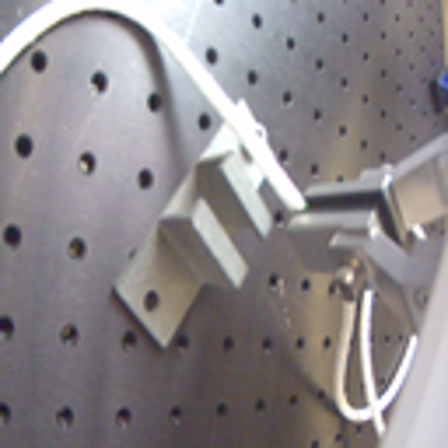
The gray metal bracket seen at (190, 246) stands 2.9 cm high.
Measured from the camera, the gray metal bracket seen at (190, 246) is 14.0 cm away.
